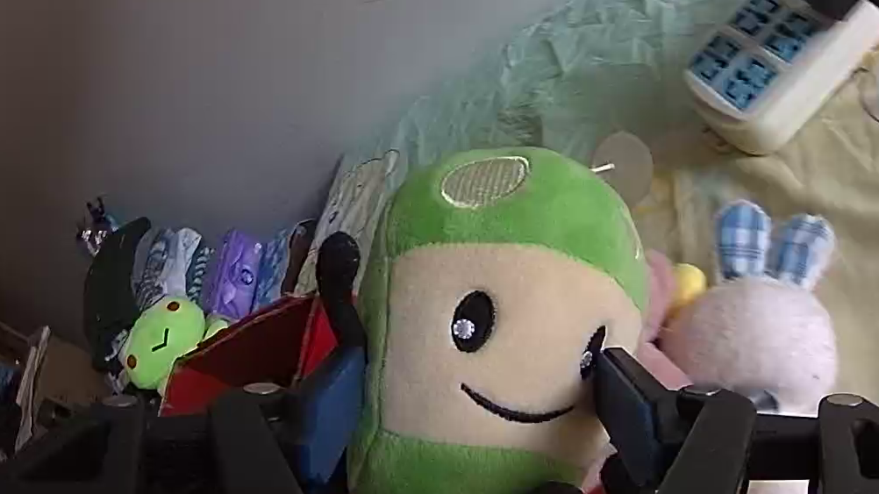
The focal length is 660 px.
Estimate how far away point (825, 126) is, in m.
0.36
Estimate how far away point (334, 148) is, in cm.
91.6
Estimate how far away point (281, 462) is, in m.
0.07
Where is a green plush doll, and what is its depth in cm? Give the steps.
Location: (505, 269)
Endpoints: (367, 334), (599, 351)
Apparent span = sqrt((599 - 367)^2 + (351 - 334)^2) = 233 px
Physical span: about 4.9 cm
Depth = focal length * physical span / apparent span = 660 * 4.9 / 233 = 13.9 cm
